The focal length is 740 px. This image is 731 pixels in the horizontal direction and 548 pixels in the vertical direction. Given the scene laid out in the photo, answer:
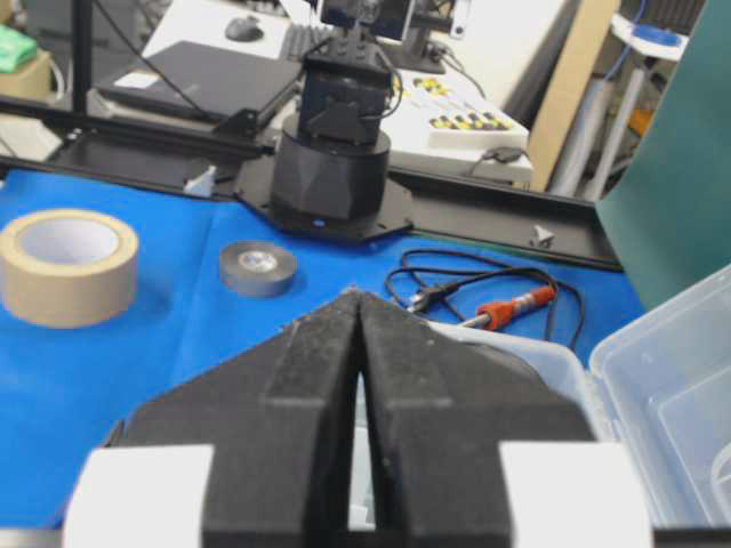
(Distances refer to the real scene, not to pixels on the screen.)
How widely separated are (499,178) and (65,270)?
815mm

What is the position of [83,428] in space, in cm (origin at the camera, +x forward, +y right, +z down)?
(49.4, -18.4, 9.6)

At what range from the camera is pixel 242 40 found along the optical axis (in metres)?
1.382

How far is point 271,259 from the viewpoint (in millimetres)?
691

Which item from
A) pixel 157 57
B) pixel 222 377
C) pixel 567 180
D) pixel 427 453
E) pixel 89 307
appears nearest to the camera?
pixel 427 453

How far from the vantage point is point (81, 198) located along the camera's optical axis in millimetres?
751

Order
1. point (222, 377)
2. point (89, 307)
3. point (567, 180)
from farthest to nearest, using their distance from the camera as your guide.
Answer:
1. point (567, 180)
2. point (89, 307)
3. point (222, 377)

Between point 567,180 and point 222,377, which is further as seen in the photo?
point 567,180

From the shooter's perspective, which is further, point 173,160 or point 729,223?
point 173,160

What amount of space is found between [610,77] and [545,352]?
2075mm

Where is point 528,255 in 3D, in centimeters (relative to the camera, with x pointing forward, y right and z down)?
(83.7, 18.9, -3.3)

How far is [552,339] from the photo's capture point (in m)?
0.700

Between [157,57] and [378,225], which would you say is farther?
[157,57]

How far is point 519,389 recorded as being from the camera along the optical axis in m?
0.100

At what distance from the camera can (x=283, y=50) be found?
1356 mm

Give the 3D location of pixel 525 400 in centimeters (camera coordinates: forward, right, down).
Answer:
(9.6, 2.1, 1.5)

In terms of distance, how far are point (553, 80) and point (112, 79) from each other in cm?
163.7

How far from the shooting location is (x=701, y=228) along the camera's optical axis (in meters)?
0.720

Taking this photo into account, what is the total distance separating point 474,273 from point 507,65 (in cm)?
149.1

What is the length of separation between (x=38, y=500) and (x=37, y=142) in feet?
1.833

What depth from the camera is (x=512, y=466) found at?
0.269ft

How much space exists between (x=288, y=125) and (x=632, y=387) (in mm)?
426

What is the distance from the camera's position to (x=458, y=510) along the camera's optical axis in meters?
0.074
